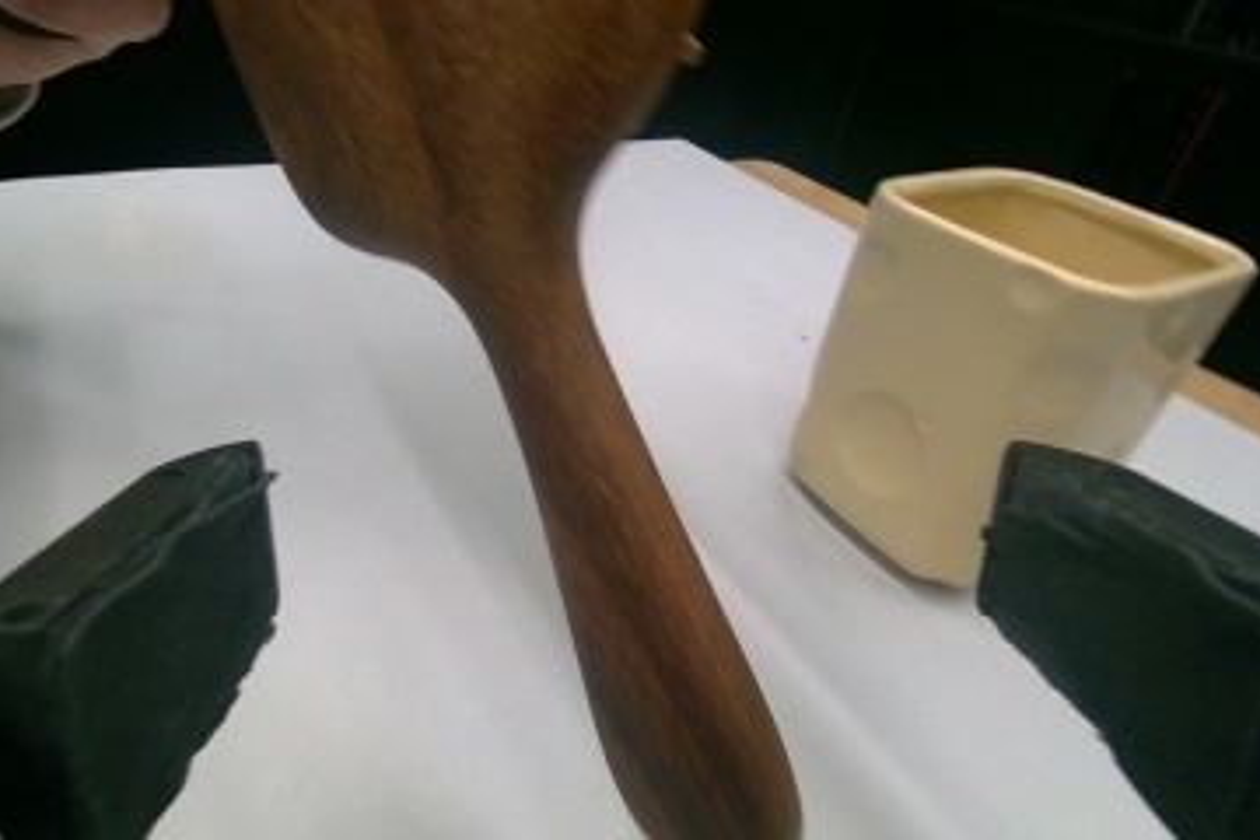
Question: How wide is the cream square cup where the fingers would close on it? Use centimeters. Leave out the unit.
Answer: 9.3

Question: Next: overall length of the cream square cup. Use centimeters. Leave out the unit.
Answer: 13.2

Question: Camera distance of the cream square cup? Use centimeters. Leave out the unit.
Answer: 18.6

